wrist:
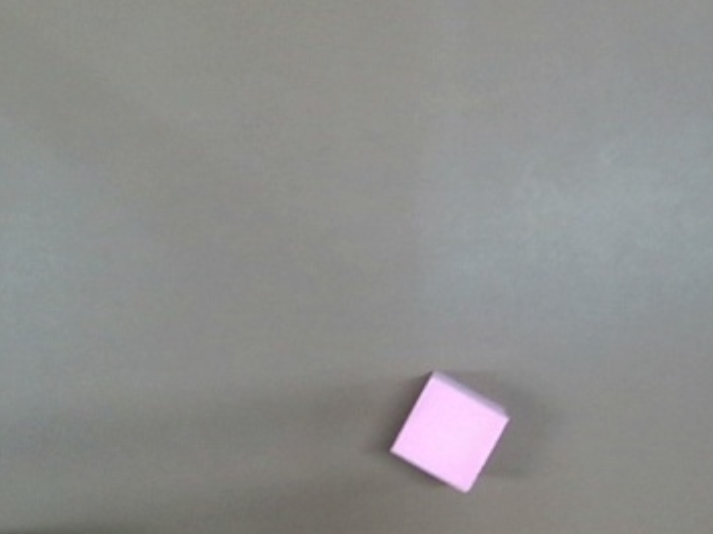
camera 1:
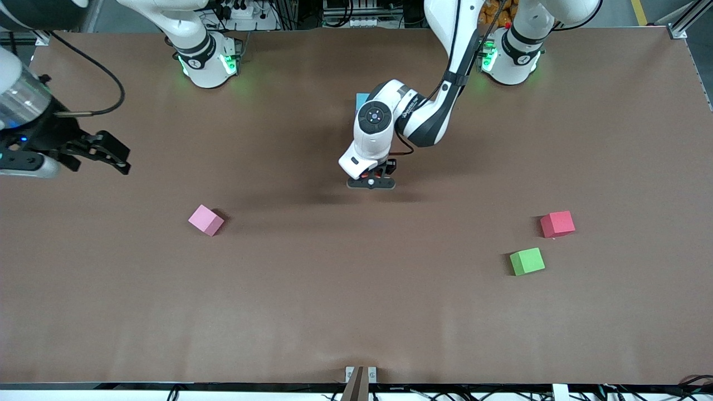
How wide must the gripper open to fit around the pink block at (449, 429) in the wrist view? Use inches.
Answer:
2.5 inches
